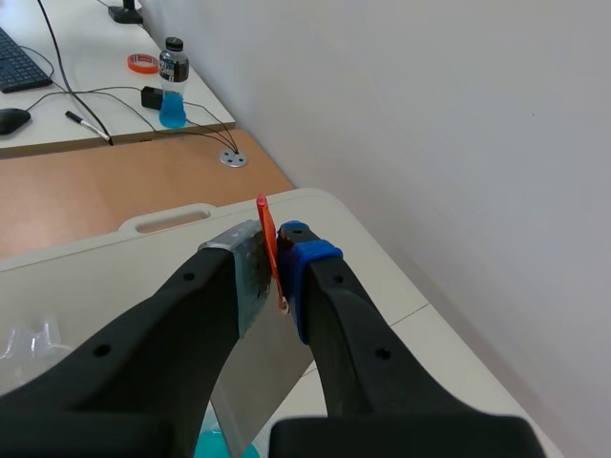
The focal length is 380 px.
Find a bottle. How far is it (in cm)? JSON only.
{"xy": [173, 61], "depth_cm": 84.8}
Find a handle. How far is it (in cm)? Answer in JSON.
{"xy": [140, 224], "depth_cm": 49.5}
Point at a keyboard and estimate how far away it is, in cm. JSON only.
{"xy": [20, 73], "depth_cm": 91.8}
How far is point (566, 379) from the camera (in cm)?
54.0
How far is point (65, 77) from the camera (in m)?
0.978
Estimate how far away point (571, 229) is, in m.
0.490
